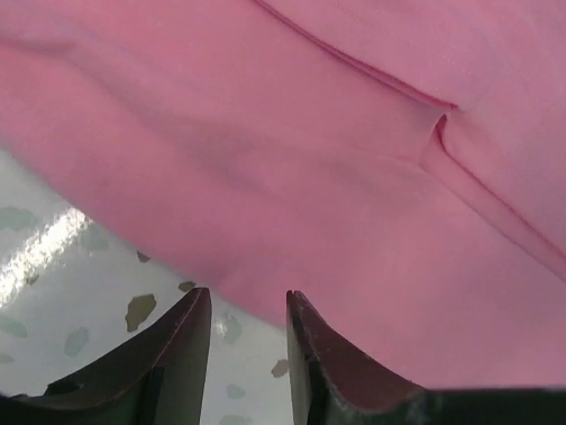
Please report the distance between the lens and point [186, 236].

187 mm

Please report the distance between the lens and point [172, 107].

178 mm

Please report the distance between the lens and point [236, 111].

186 mm

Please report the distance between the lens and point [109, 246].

184 mm

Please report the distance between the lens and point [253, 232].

195 mm

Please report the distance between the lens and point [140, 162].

179 mm

